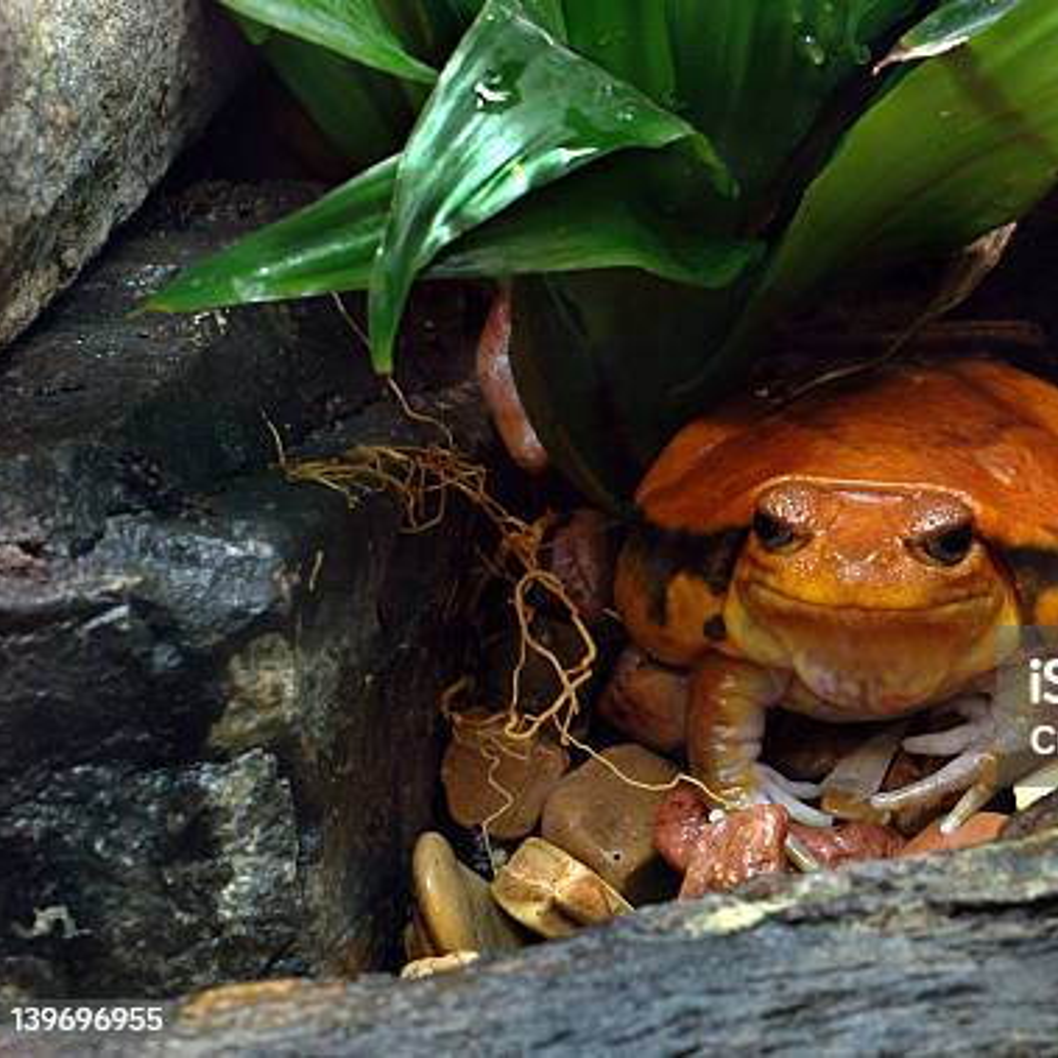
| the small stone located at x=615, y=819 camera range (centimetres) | 43.4 |
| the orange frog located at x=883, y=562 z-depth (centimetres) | 40.8 |
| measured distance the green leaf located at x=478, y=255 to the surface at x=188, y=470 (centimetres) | 5.4 |
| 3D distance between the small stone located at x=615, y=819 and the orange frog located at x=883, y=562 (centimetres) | 6.2 |
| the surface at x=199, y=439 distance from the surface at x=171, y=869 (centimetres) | 6.2 |
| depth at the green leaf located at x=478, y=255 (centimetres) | 38.6 |
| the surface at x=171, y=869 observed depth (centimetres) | 38.8 |
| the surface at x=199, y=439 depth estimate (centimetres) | 40.8 |
